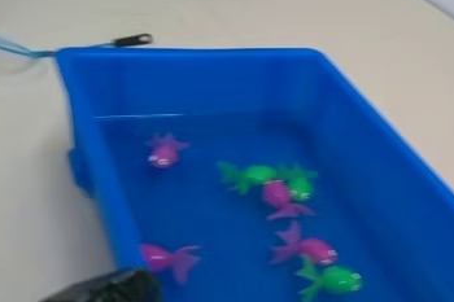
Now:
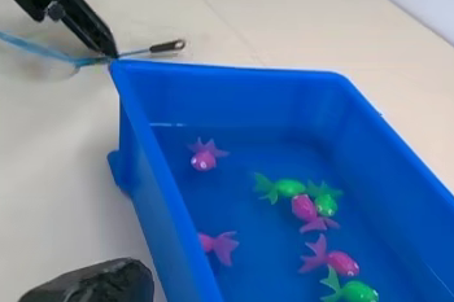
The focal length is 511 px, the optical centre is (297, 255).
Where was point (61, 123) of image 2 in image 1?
[19, 117]
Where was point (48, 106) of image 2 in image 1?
[6, 100]
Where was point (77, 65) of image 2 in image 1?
[35, 56]
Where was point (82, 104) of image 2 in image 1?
[42, 96]
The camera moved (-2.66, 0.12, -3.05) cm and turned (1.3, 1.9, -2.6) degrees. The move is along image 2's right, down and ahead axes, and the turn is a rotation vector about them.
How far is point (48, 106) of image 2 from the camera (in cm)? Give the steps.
In image 1: (6, 100)
Lens distortion: small
Without the rotation = (6, 100) rotated by (-1.3, -1.9, 2.6) degrees = (-8, 96)
Parallax in x = -8 - 48 = -56 px
Pixels from centre = -8 - 297 = -305 px
Depth = (focal length × move right - pixels from centre × move ahead) / parallax = (511 × (-2.66) - (-305) × (-3.05)) / (-56) = (-1359.26 - 930.25) / (-56) = -2289.51 / (-56) = 40.9 cm
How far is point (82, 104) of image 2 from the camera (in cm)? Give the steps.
In image 1: (42, 96)
Lens distortion: small
Without the rotation = (42, 96) rotated by (-1.3, -1.9, 2.6) degrees = (30, 94)
Parallax in x = 30 - 82 = -52 px
Pixels from centre = 30 - 297 = -267 px
Depth = (focal length × move right - pixels from centre × move ahead) / parallax = (511 × (-2.66) - (-267) × (-3.05)) / (-52) = (-1359.26 - 814.35) / (-52) = -2173.61 / (-52) = 41.8 cm
